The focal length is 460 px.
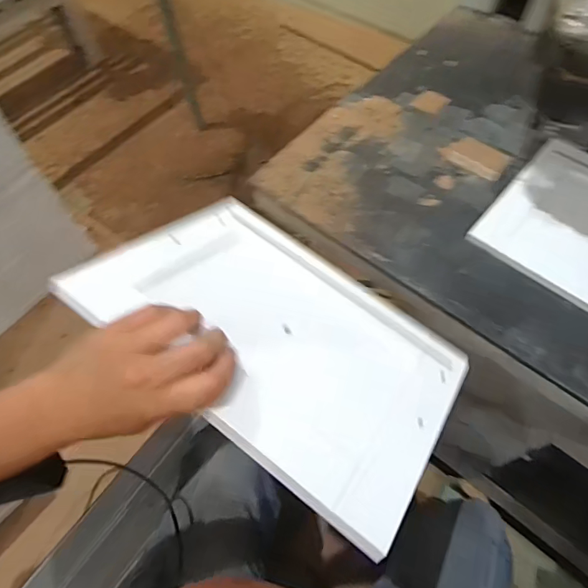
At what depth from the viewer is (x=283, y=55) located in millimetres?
1935

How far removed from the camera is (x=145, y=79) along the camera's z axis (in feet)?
6.546

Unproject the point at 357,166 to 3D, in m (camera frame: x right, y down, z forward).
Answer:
(0.088, -0.176, 0.641)

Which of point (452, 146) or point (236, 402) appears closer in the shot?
point (236, 402)

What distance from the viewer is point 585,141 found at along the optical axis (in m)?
0.606

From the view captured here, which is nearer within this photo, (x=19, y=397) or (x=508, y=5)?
(x=19, y=397)

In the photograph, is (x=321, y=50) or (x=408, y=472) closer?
(x=408, y=472)

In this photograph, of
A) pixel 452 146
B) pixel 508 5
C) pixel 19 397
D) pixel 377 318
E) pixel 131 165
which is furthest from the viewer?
pixel 131 165

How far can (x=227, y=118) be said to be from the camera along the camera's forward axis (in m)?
1.709

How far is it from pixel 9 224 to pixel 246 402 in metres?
0.480

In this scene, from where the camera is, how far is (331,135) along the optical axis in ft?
2.214

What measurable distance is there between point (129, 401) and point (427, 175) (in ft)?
1.643

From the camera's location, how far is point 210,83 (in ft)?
5.693

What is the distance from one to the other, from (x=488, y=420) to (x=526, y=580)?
1.737 feet

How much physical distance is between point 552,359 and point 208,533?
1.613ft

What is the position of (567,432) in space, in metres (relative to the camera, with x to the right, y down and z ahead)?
(0.376, 0.191, 0.639)

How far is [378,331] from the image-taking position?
17.34 inches

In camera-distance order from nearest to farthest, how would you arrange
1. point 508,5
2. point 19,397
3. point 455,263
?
1. point 19,397
2. point 455,263
3. point 508,5

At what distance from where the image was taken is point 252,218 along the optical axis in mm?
486

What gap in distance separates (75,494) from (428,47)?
0.832 m

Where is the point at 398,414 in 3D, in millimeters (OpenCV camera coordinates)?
(84, 96, 371)

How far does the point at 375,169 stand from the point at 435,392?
1.144 feet

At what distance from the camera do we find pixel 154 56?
2023mm
